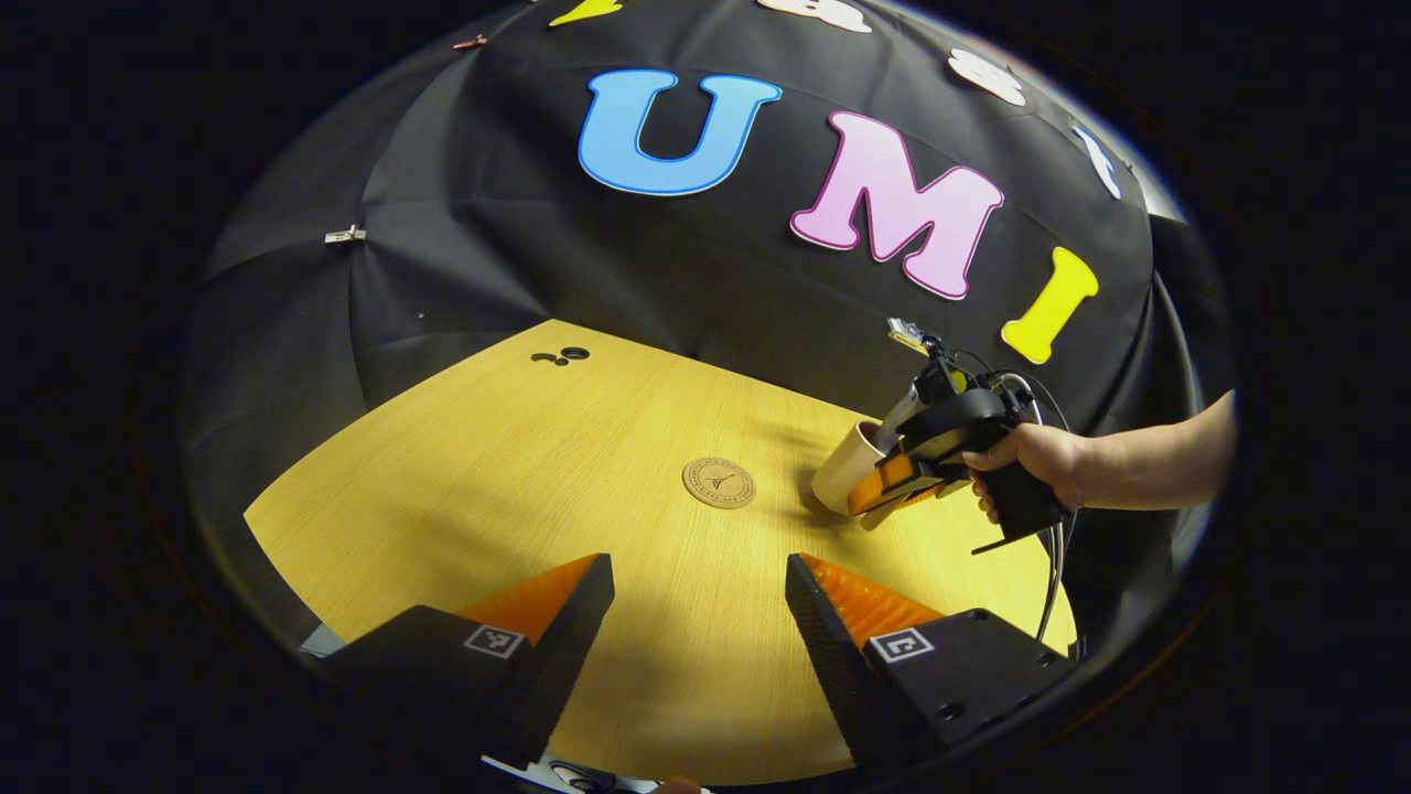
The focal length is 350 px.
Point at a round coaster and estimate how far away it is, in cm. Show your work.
Location: (718, 481)
Opposite edges: (686, 466), (751, 498)
Span in pixels = sqrt((751 - 686)^2 + (498 - 466)^2) = 72 px
Real span ≈ 8.8 cm
Depth = focal length * real span / span in pixels = 350 * 8.8 / 72 = 42.8 cm
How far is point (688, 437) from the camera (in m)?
0.478
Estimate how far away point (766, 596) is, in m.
0.280
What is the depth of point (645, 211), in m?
0.547
